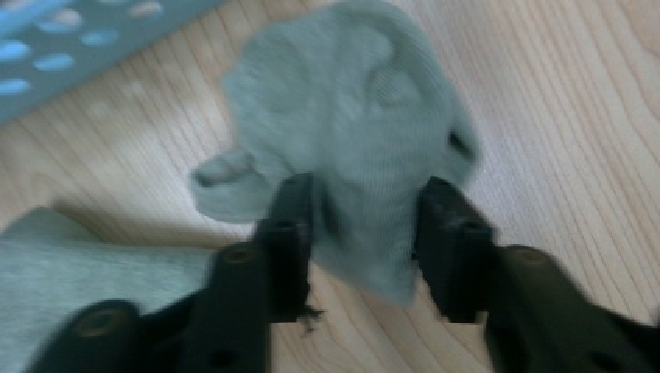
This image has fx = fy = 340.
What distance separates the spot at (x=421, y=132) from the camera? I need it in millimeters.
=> 89 mm
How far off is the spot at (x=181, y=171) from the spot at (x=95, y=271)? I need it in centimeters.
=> 4.4 cm
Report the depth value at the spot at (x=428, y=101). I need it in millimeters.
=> 90 mm
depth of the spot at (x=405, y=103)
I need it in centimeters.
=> 9.0 cm
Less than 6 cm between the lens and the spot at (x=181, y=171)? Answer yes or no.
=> no
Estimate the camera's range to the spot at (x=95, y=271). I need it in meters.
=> 0.093 m
